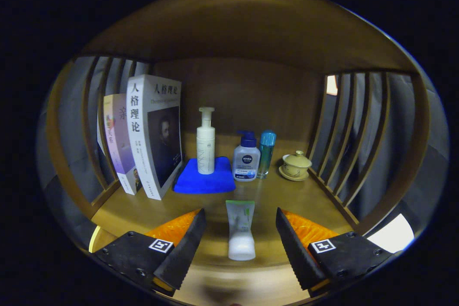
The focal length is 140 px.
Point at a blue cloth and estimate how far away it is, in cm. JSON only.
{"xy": [195, 183], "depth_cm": 28.7}
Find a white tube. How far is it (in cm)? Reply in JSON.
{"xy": [243, 255], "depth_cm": 13.8}
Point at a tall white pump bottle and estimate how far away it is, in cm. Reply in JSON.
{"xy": [205, 131], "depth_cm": 30.1}
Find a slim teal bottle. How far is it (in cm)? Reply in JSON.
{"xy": [268, 135], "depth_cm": 31.7}
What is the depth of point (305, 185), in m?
0.35
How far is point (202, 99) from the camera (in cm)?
36.0
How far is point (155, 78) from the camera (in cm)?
17.1
